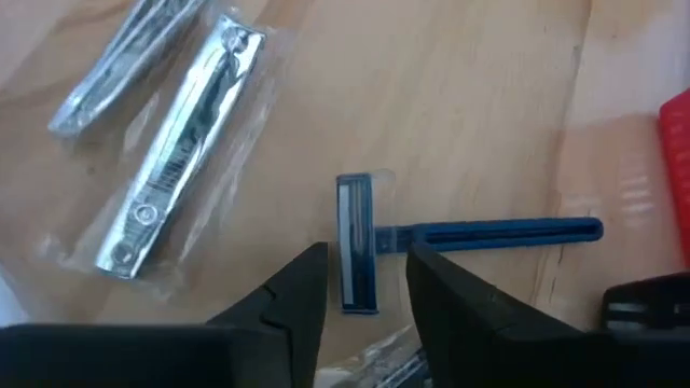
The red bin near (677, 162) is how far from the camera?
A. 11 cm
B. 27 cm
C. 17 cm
C
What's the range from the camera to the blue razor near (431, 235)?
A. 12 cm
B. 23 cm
A
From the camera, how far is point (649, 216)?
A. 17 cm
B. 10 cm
A
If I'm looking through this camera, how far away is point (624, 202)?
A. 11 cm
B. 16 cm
B
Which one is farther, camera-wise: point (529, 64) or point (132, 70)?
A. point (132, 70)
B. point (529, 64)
B
